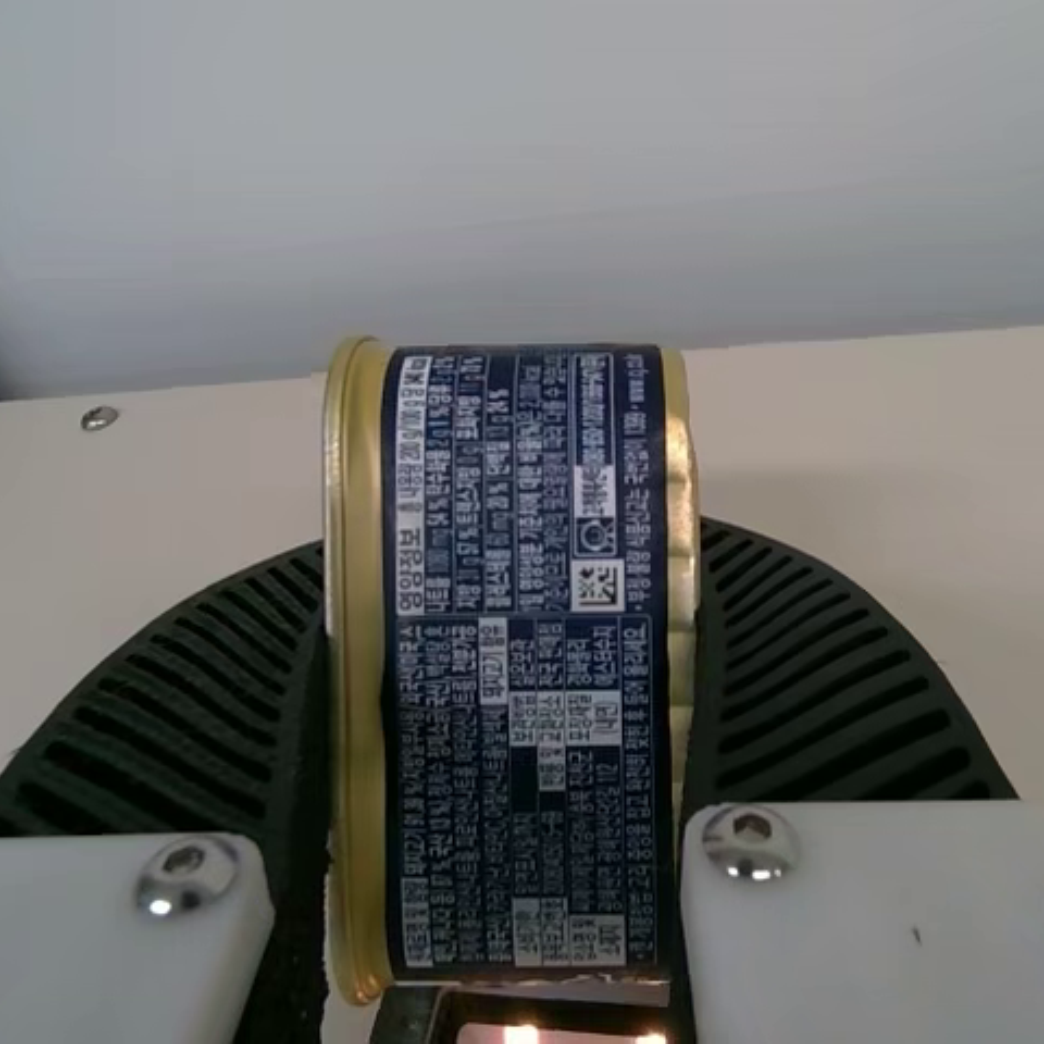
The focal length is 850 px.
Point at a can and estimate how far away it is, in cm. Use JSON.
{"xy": [514, 516], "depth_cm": 10.3}
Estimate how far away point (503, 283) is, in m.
0.334
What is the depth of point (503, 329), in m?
0.346
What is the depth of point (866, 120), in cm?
27.2
